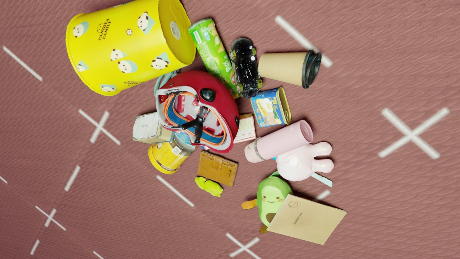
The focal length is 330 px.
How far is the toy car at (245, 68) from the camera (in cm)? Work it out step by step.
Edges: (240, 37), (251, 97)
Physical size across the view ≈ 16.0 cm
Apparent size = √((251 − 240)² + (97 − 37)²) = 61 px
Distance = focal length × physical size ÷ apparent size = 330 × 16.0 ÷ 61 = 86.6 cm
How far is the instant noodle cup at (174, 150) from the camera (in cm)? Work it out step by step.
Edges: (153, 165), (189, 139)
Physical size across the view ≈ 14.4 cm
Apparent size = √((189 − 153)² + (165 − 139)²) = 44 px
Distance = focal length × physical size ÷ apparent size = 330 × 14.4 ÷ 44 = 108.0 cm
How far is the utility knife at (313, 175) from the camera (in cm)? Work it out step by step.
Edges: (275, 156), (332, 184)
Physical size across the view ≈ 18.9 cm
Apparent size = √((332 − 275)² + (184 − 156)²) = 64 px
Distance = focal length × physical size ÷ apparent size = 330 × 18.9 ÷ 64 = 97.5 cm
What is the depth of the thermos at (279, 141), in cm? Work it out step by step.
Edges: (245, 156), (311, 128)
Physical size across the view ≈ 20.0 cm
Apparent size = √((311 − 245)² + (156 − 128)²) = 72 px
Distance = focal length × physical size ÷ apparent size = 330 × 20.0 ÷ 72 = 91.7 cm
